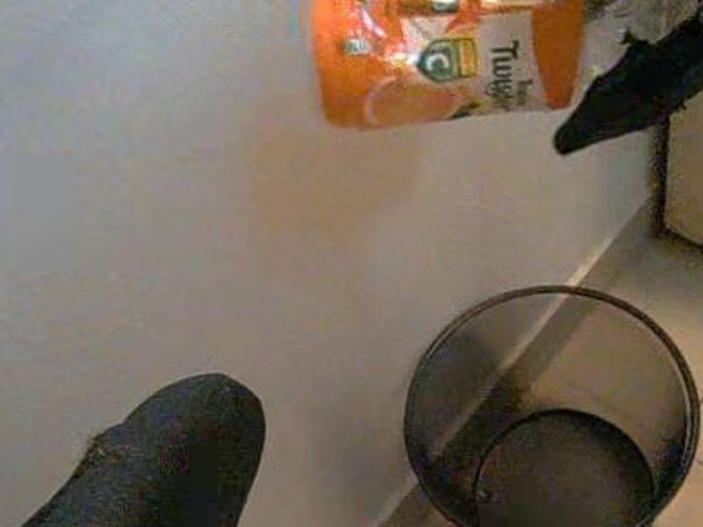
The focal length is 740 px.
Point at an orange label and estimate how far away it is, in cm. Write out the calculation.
Location: (471, 39)
Endpoints: (315, 53), (582, 27)
Apparent size = √((582 - 315)² + (53 - 27)²) = 268 px
Actual size ≈ 9.6 cm
Depth = focal length × actual size / apparent size = 740 × 9.6 / 268 = 26.5 cm
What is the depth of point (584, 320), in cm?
78.1
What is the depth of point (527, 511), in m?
0.852
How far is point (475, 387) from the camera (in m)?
0.794
